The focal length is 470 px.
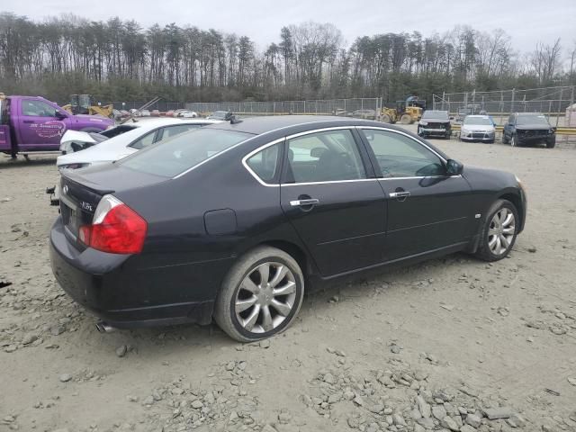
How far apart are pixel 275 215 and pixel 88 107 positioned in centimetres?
4282

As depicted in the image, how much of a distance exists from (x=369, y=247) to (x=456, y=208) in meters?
1.19

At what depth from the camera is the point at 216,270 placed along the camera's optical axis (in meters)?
3.04

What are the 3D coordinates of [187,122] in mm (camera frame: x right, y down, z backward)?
(-1606, -1491, -7488)

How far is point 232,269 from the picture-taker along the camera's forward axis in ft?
10.3

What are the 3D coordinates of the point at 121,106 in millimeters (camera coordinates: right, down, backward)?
(-25622, -16873, -72188)

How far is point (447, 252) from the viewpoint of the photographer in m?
4.57

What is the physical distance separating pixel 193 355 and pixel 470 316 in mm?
2217

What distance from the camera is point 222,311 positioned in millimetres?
3137

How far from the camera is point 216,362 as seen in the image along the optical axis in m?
3.10

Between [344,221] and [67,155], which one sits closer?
[344,221]

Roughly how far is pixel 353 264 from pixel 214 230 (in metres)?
1.30

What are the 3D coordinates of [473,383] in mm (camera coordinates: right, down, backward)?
(1152, 1041, -2900)

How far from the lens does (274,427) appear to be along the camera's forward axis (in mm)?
2523

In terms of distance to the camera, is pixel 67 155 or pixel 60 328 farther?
pixel 67 155

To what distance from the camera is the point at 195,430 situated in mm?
2486

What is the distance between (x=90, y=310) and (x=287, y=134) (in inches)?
72.7

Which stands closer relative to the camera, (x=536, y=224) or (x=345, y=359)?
(x=345, y=359)

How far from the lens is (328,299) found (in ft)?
13.5

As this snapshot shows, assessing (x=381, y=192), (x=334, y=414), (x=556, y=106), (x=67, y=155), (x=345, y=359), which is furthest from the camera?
(x=556, y=106)

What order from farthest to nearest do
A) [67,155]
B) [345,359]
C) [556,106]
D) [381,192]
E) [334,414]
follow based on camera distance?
[556,106] > [67,155] > [381,192] > [345,359] > [334,414]

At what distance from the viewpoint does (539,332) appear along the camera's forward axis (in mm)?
3561

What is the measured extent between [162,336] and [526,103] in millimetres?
31949
